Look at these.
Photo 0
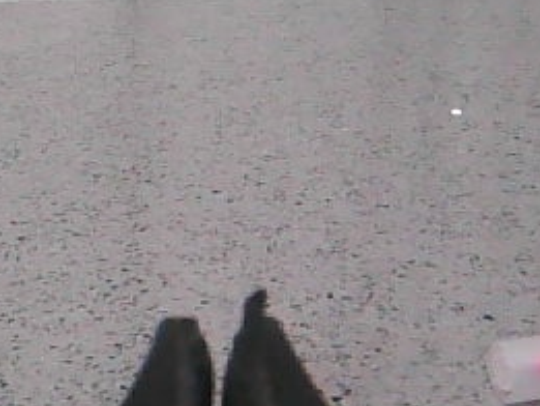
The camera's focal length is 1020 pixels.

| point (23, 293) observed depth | 0.318 meters |
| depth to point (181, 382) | 0.096 meters |
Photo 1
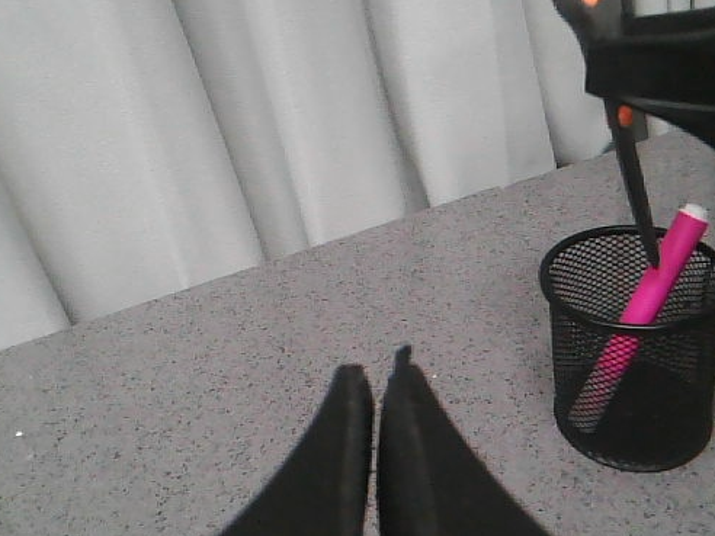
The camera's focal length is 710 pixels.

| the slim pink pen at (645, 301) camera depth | 0.356 meters |
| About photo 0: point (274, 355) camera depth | 0.103 meters |
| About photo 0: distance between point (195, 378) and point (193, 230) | 0.256 meters |
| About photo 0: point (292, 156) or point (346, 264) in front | point (346, 264) |
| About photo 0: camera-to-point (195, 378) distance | 0.098 meters |
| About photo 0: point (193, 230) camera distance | 0.353 meters |
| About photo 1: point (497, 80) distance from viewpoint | 0.587 meters |
